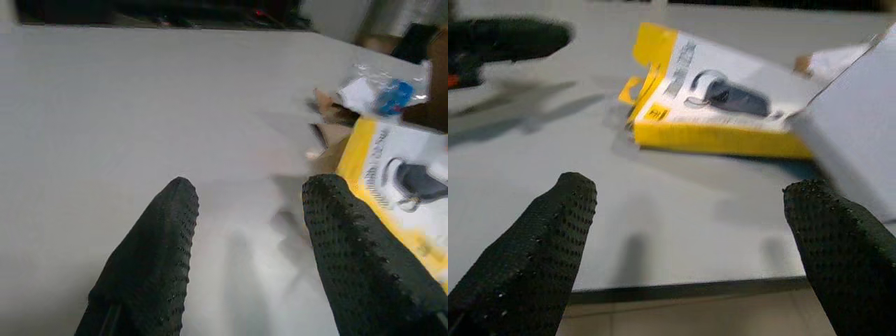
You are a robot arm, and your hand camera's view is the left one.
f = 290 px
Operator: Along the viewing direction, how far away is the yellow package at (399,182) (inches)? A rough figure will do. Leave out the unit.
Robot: 8
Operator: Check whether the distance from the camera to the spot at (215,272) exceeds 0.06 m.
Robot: Yes.
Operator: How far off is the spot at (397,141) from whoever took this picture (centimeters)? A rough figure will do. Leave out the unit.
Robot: 19
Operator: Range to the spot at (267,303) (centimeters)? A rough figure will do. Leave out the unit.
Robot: 13
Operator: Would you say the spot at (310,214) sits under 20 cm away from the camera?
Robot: Yes.
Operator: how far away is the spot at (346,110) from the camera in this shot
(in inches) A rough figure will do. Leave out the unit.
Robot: 13
